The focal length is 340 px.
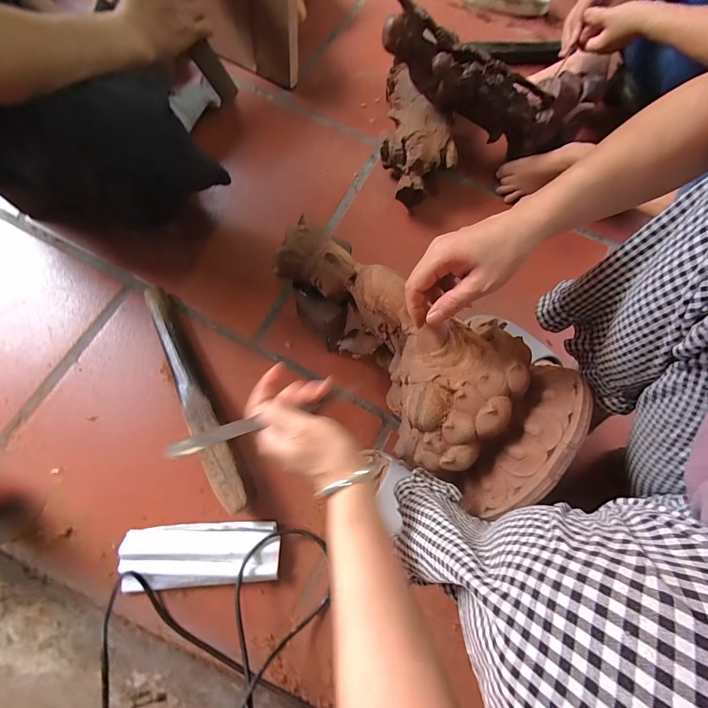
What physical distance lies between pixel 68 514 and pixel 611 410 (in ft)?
2.46

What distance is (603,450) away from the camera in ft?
1.83

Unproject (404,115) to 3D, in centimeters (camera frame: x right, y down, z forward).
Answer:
(9.6, -45.7, 65.2)

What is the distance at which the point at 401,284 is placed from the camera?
1.251ft

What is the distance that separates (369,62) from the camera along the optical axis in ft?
2.95

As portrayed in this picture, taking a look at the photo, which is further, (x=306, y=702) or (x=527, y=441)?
(x=306, y=702)

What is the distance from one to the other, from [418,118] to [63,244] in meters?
0.71

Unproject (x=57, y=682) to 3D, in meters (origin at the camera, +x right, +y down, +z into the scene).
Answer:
(-0.322, 0.358, 0.370)

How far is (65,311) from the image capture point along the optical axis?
58.9 centimetres

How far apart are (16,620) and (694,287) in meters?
0.76

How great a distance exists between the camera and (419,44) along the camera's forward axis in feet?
1.94

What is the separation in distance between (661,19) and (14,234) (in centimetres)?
119.2

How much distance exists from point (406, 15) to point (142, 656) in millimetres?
1007

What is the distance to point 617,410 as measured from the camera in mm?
392

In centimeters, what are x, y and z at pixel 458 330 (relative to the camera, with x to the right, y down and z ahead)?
(11.7, -2.7, 38.1)

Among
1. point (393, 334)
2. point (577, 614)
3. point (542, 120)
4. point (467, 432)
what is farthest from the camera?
point (542, 120)

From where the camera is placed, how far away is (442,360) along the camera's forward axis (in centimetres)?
36.5

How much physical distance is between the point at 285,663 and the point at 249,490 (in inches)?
9.07

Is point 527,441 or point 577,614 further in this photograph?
point 527,441

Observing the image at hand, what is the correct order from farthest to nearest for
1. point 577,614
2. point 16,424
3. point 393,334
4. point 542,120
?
point 542,120, point 16,424, point 393,334, point 577,614

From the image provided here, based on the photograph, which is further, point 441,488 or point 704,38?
point 704,38

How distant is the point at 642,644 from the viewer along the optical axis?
0.11m

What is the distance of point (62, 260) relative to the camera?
0.62 metres
